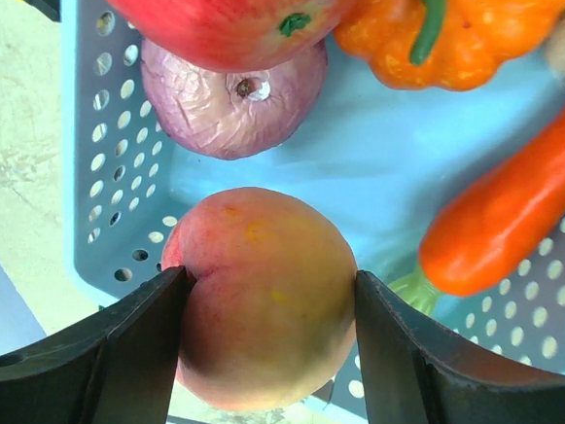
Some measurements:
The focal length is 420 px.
please estimate depth for the light-blue basket seen at (108, 165)
Answer: Approximately 0.186 meters.
the depth at the surface at (531, 271)?
Answer: Approximately 0.182 meters.
How far away from the viewer does the surface at (207, 352) sit?
Answer: Approximately 0.119 meters.
What's the depth of the surface at (227, 132) in this frame?
Answer: Approximately 0.168 meters.
